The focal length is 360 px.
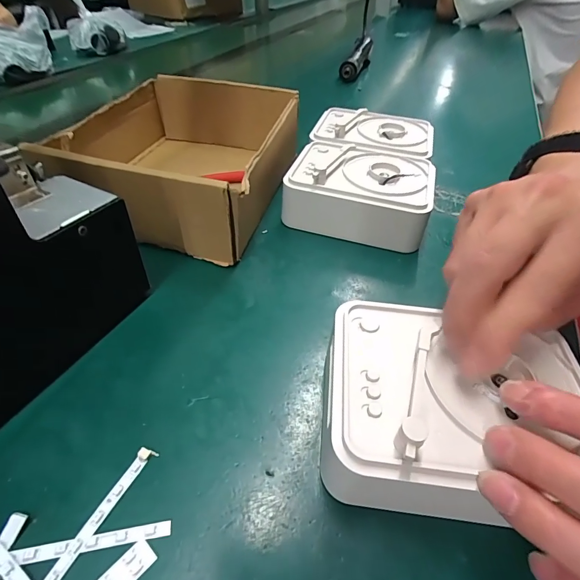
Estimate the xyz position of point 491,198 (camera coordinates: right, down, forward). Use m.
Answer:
(0.105, -0.048, 0.187)

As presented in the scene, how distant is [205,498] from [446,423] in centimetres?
11.9

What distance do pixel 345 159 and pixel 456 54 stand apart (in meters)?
1.116

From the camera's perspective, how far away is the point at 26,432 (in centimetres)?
18.9

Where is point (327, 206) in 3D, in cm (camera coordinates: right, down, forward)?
(3.1, -7.0, 30.2)

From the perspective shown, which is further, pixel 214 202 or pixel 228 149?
pixel 228 149

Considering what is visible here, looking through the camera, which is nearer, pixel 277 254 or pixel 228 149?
pixel 277 254

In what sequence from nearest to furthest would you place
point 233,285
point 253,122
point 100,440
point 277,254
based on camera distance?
point 100,440
point 233,285
point 277,254
point 253,122

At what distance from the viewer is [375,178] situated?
0.314 m

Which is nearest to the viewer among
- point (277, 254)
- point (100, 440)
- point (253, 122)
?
point (100, 440)

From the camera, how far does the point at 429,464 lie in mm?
146

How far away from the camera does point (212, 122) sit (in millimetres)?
423

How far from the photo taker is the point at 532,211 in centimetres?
16.7

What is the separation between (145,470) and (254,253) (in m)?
0.175

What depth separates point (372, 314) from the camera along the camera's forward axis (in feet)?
0.663

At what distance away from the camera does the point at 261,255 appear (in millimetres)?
300

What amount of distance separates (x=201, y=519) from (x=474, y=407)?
13.8 centimetres

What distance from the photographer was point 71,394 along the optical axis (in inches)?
8.06

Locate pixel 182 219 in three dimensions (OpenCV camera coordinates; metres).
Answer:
(-0.078, -0.051, 0.261)

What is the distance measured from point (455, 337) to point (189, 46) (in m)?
1.093

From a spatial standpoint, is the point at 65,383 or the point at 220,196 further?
the point at 220,196

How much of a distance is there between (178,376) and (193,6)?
132.4 centimetres

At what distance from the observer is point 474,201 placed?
0.204 metres
